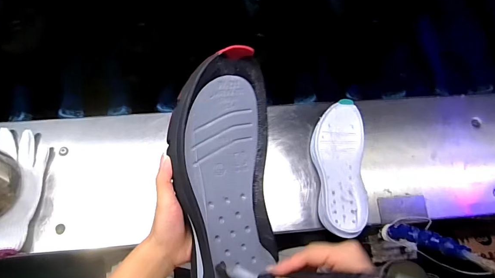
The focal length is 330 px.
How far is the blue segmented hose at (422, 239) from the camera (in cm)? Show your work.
Opposite edges: (386, 227), (471, 251)
Real size ≈ 13.5 cm
Size in the image = sqrt((471 - 386)^2 + (251 - 227)^2) = 88 px
Depth = focal length * real size / size in the image = 330 * 13.5 / 88 = 50.6 cm
